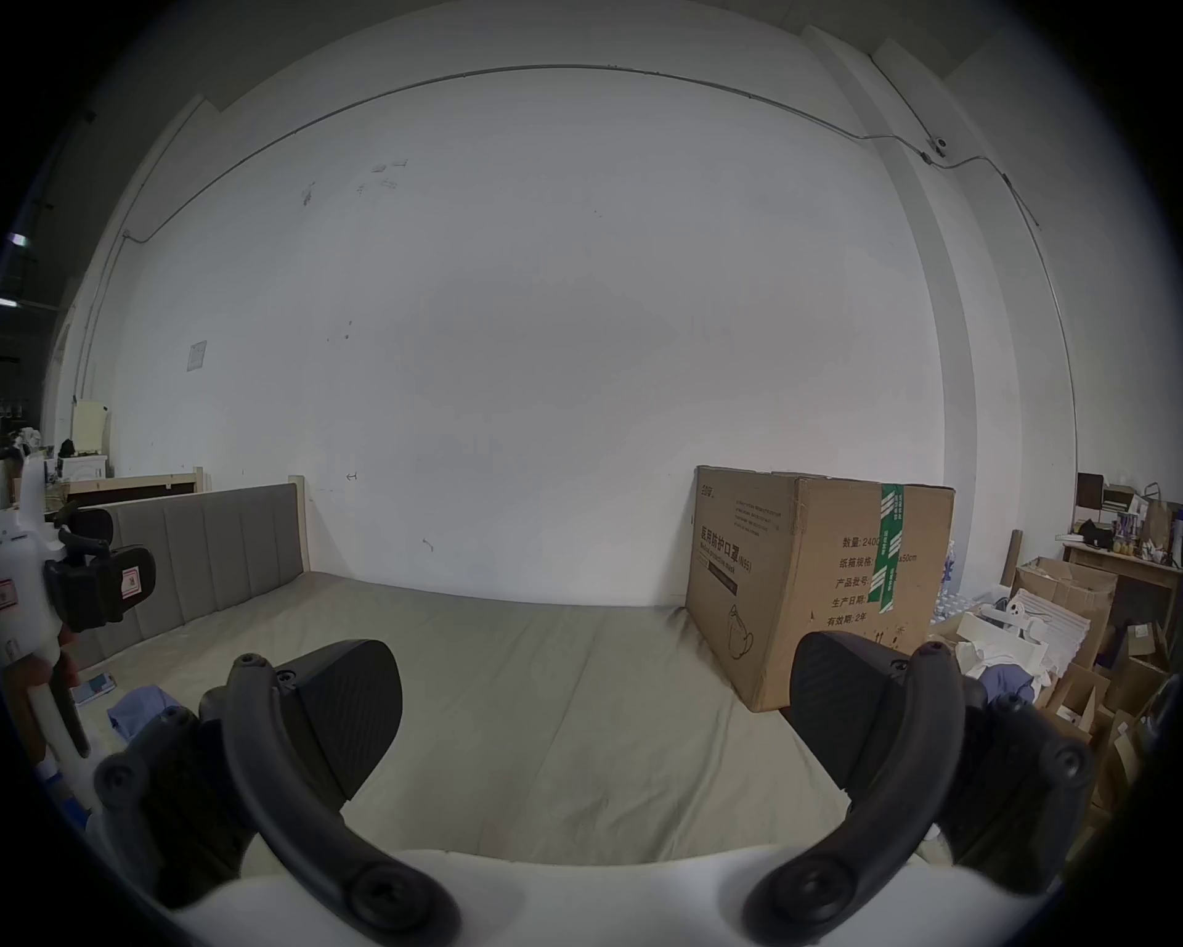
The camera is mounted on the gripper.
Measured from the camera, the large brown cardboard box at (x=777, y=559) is 602 mm away.
